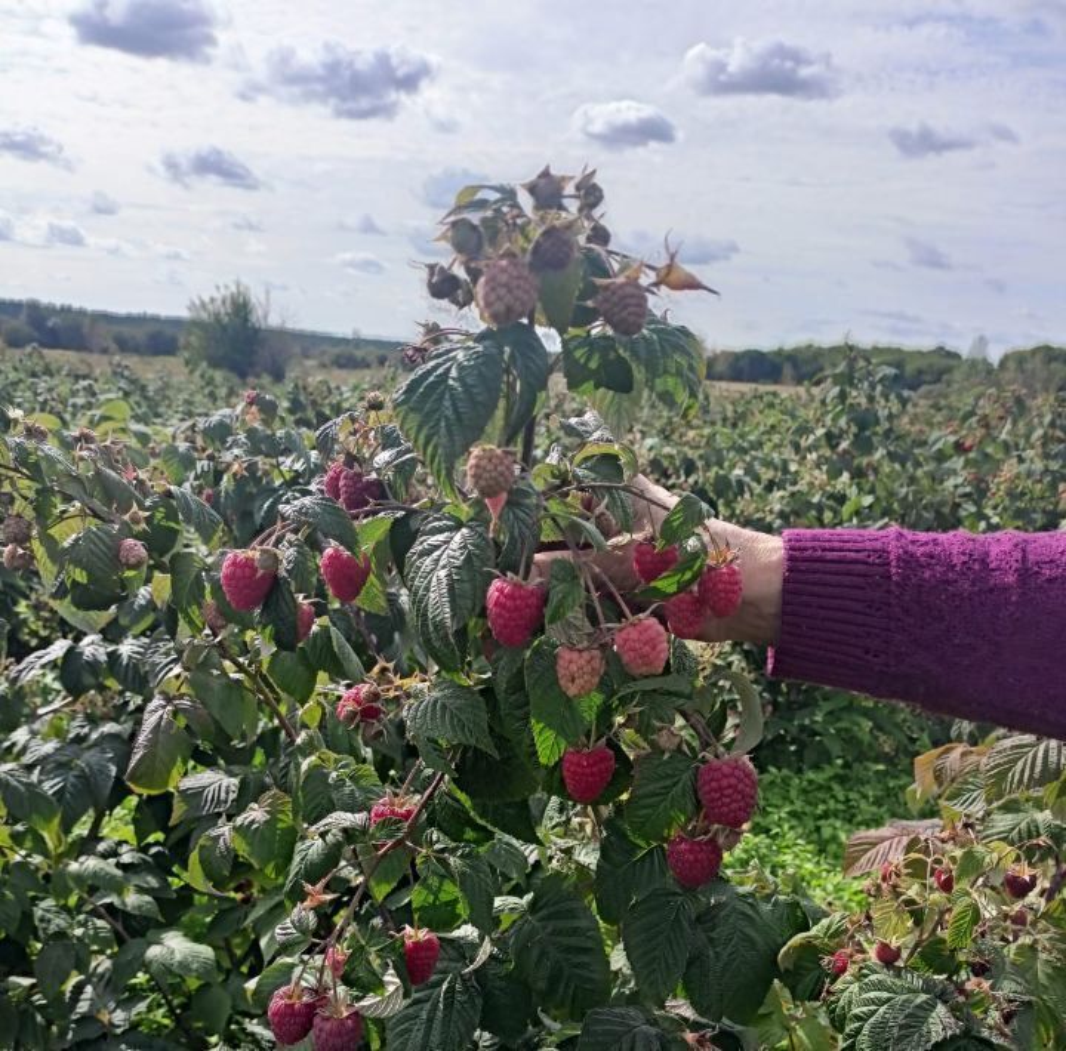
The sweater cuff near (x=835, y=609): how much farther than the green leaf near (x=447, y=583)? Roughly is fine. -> Something like 25 centimetres.
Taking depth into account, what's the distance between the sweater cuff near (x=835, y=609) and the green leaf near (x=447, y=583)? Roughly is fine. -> Looks like 34 centimetres.
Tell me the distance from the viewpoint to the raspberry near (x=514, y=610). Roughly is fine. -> About 82 centimetres from the camera.
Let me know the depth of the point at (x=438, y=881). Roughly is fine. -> Approximately 91 centimetres.
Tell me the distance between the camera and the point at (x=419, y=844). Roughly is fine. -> Approximately 94 centimetres.
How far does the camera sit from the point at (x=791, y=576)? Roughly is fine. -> It's roughly 108 centimetres from the lens.
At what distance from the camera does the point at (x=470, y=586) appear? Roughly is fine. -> The depth is 81 centimetres.
